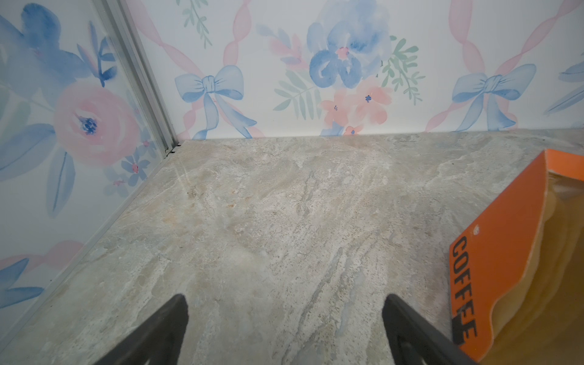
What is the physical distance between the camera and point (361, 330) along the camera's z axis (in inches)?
6.69

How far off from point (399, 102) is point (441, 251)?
1.067 feet

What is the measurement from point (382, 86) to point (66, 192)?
1.833ft

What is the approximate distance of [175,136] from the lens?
486 mm

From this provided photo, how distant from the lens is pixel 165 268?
0.223 m

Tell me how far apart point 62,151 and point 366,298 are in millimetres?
421

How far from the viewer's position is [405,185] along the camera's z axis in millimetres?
307

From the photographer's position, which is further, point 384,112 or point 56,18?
point 384,112

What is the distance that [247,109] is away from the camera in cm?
45.2

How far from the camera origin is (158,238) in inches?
10.00

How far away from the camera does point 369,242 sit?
0.233 metres

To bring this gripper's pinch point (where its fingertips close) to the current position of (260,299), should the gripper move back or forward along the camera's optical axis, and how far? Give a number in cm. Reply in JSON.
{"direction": "forward", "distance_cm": 9.9}

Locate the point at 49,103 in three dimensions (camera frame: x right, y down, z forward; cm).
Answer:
(-31.2, -10.3, 26.7)

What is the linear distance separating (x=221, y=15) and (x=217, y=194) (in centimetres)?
29.8

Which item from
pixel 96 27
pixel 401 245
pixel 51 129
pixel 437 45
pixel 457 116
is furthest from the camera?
pixel 457 116

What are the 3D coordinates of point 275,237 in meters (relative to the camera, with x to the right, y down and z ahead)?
(-0.014, 0.057, 0.246)

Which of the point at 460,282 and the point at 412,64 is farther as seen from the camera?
the point at 412,64

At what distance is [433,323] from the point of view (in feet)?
0.556

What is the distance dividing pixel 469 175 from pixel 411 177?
0.090 metres

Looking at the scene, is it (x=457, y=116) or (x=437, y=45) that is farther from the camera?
(x=457, y=116)

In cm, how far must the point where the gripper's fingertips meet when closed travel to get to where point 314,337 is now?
10.1

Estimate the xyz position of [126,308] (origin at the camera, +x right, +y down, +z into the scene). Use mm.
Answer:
(-152, 107, 192)

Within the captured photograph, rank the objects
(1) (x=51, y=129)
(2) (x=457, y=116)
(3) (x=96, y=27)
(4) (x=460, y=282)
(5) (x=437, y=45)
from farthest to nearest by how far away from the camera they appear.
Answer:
(2) (x=457, y=116), (5) (x=437, y=45), (3) (x=96, y=27), (1) (x=51, y=129), (4) (x=460, y=282)

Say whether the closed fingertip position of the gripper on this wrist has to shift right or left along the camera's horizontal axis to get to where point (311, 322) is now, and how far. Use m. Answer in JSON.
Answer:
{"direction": "right", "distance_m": 0.022}

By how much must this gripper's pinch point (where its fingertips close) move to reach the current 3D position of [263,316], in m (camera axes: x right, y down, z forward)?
(-0.020, 0.057, 0.088)

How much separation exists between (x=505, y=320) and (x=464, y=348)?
0.037m

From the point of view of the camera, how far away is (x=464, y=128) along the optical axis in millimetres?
461
